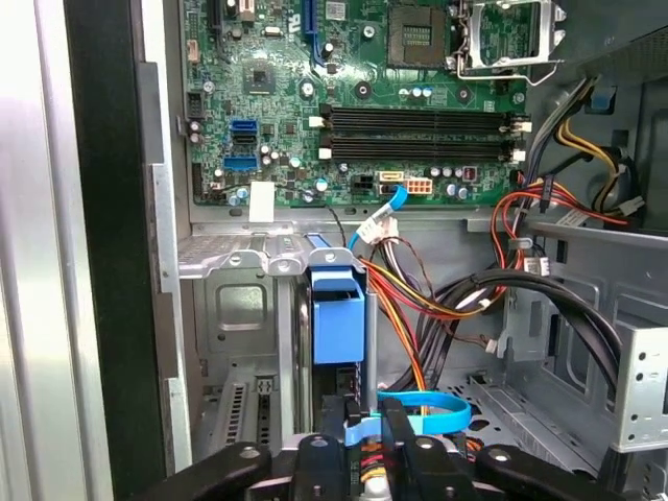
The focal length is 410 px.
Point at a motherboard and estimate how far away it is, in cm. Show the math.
Location: (332, 99)
Edge pixels: (186, 103), (523, 103)
Span in the image = 523 - 186 = 337 px
True span ≈ 24.4 cm
Depth = focal length × true span / span in the image = 410 × 24.4 / 337 = 29.7 cm
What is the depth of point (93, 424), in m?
0.14
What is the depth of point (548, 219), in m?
0.29
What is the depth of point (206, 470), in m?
0.09
